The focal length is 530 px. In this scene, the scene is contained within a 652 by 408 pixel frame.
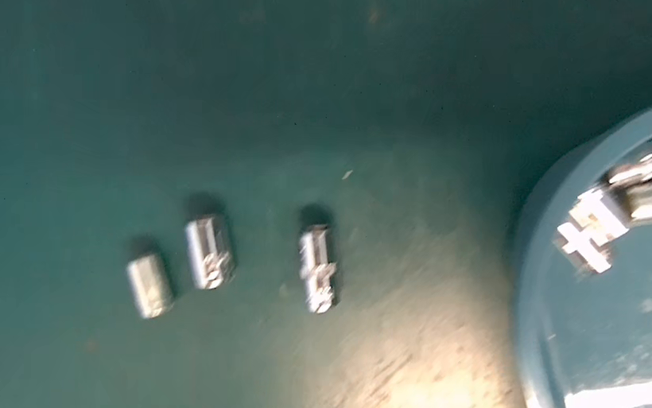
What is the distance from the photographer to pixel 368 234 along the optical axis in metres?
0.188

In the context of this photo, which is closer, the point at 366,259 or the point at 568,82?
the point at 568,82

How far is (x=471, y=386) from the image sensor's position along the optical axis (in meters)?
0.193

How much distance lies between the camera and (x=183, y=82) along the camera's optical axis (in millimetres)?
189

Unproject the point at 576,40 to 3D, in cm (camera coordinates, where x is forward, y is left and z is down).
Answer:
(16.4, -8.3, -5.1)

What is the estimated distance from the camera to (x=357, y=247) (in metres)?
0.190

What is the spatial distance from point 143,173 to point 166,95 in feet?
0.087

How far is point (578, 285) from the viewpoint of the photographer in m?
0.178

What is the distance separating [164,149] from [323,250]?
6.3cm

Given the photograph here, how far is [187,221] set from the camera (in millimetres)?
199

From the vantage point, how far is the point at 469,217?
0.595ft

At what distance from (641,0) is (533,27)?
0.119ft

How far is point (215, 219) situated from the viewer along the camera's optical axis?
0.626 feet

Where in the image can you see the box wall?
(536, 322)

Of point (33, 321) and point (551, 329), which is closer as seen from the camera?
point (551, 329)

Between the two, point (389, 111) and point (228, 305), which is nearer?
point (389, 111)

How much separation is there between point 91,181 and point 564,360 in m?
0.177

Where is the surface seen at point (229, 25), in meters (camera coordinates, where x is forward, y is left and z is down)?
(0.183, 0.030, -0.055)
